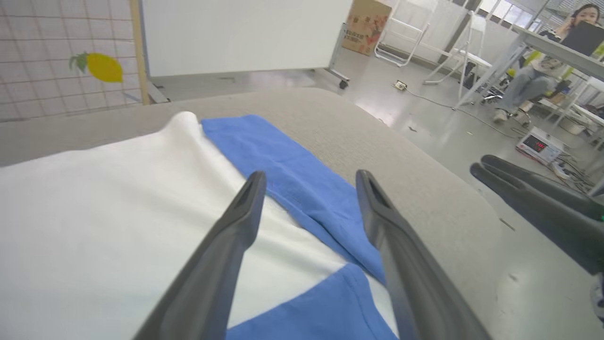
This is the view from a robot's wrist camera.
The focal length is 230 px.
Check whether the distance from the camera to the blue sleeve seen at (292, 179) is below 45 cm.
Yes.
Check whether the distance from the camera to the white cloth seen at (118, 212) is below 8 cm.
No.
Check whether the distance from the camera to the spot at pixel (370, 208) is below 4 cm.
No.
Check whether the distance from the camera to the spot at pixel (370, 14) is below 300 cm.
Yes.
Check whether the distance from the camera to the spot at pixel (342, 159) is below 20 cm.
No.
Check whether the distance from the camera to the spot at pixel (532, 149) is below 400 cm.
Yes.
